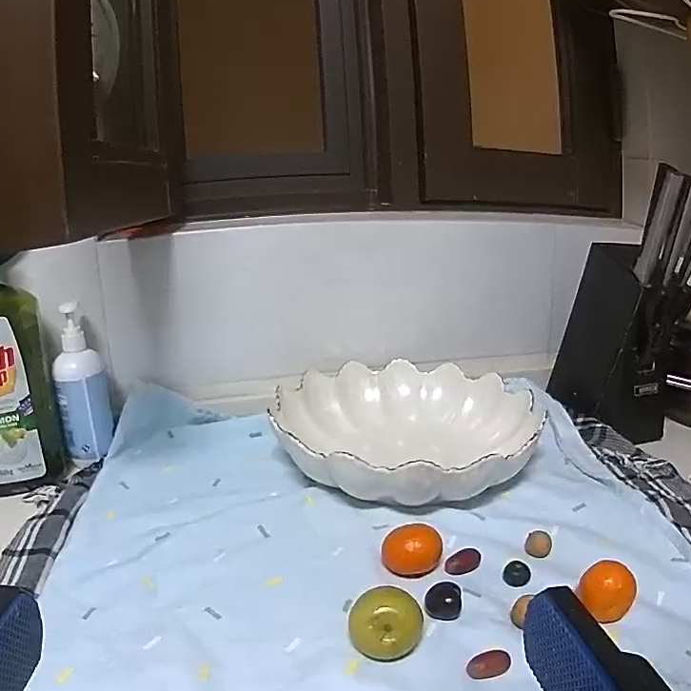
Question: Seen from the camera, is the motion right or left when the hand shifts sideways from where the big yellow-green fruit at (386, 616) is to where the orange at (609, 590) is?
Answer: right

Question: If a text caption were centered exactly between the orange at (609, 590) and the big yellow-green fruit at (386, 616), on which side of the caption would the orange at (609, 590) be: left or right?
Answer: right

